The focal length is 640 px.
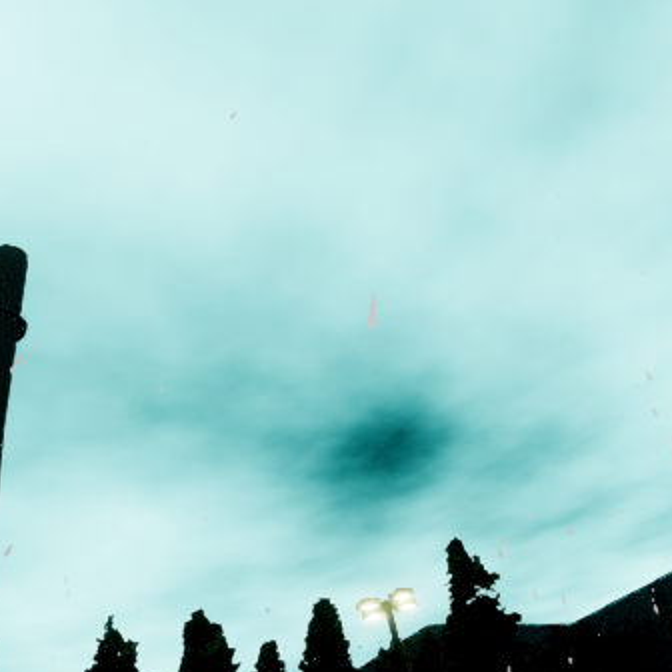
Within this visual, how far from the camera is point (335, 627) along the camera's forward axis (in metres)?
38.3

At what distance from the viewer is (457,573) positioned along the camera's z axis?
3209 cm

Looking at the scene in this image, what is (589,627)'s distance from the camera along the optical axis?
53145 mm

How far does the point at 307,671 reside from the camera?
36260 millimetres

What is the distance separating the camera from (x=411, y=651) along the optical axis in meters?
47.2
